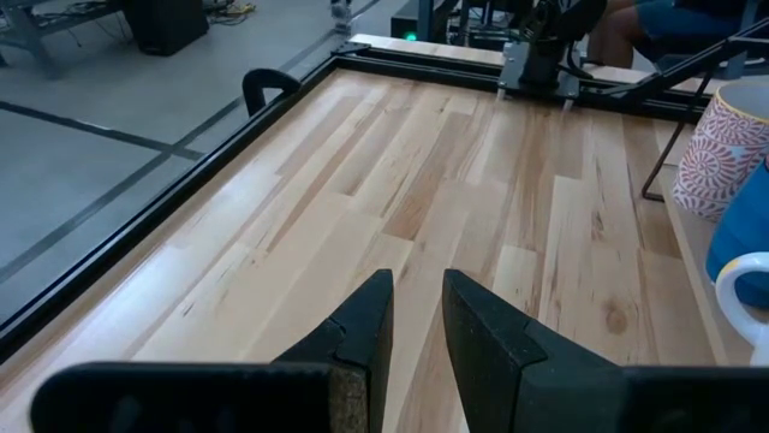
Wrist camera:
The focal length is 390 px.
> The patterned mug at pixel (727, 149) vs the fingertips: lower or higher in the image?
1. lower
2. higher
2
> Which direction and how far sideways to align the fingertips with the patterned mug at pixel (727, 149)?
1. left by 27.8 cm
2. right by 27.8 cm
2
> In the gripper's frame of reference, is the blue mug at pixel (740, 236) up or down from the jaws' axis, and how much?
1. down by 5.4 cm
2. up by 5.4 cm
1
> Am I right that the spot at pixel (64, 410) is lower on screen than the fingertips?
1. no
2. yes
2
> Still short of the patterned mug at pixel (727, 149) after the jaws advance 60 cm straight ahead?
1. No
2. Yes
1
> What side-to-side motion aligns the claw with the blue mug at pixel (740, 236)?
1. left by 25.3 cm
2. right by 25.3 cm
2
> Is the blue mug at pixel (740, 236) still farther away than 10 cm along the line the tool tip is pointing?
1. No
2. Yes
2
